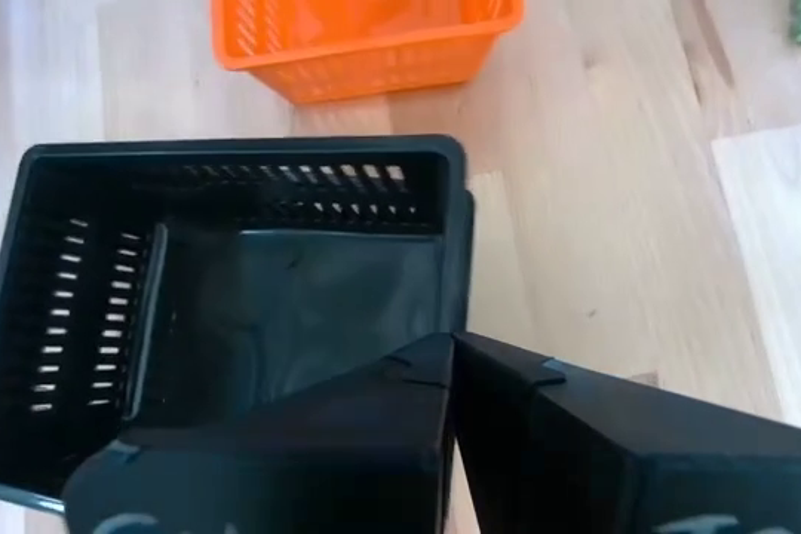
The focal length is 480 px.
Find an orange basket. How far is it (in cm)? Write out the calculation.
Location: (328, 49)
Edge pixels: (215, 51), (487, 51)
Size in the image = 487 - 215 = 272 px
Physical size ~ 11.0 cm
Depth = focal length * physical size / size in the image = 480 * 11.0 / 272 = 19.4 cm
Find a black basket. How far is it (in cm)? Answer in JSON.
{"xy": [221, 267], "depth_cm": 24.0}
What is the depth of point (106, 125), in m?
0.256
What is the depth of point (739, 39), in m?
0.230
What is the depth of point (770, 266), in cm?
21.3
